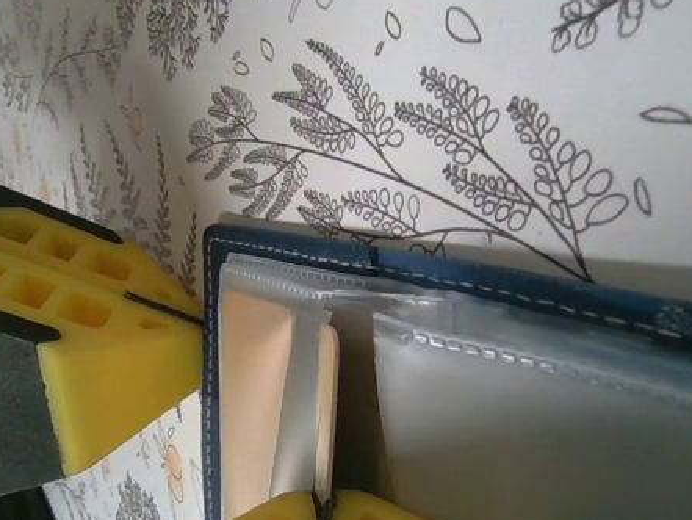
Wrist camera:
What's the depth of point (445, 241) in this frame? It's 8.6cm away.
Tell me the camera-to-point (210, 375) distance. 13.5cm from the camera.
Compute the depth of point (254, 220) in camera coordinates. About 12.6cm.
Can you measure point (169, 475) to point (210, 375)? About 6.6cm.
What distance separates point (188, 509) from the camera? 17.3cm, roughly.
